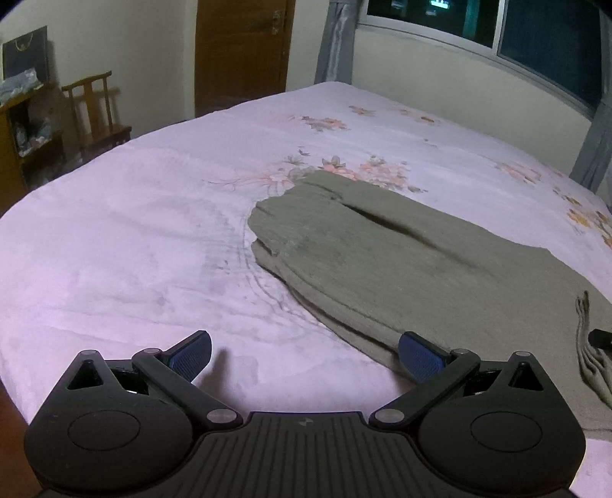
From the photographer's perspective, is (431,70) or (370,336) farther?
(431,70)

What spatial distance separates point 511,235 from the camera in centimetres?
32.3

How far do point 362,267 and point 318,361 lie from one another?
0.086 m

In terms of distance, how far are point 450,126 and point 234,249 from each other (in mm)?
964

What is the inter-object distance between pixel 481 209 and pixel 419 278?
24.2cm

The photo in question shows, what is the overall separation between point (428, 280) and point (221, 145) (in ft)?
1.215

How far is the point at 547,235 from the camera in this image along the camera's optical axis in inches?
13.60

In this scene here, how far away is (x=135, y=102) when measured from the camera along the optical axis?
152.0 cm

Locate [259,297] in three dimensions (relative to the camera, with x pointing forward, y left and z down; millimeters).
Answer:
(204, 34, 23)

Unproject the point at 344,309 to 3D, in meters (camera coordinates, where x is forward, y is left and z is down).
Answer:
(0.178, -0.024, 0.028)

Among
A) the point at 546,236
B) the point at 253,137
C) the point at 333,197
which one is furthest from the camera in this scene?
the point at 253,137

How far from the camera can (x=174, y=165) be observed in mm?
351

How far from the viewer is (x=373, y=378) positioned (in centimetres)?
16.2

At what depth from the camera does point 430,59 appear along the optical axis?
118.3 cm

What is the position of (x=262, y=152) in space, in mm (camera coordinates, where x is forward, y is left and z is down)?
(417, 68, -174)

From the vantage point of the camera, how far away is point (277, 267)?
205 millimetres

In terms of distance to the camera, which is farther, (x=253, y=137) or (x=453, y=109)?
(x=453, y=109)

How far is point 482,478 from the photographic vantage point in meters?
0.035

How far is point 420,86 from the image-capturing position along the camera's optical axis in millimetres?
1298

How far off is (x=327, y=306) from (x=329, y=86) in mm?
1094

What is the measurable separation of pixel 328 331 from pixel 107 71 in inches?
81.02

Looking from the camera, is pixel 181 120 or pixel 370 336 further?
pixel 181 120

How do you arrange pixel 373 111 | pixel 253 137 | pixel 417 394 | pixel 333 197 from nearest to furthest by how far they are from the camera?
pixel 417 394
pixel 333 197
pixel 253 137
pixel 373 111
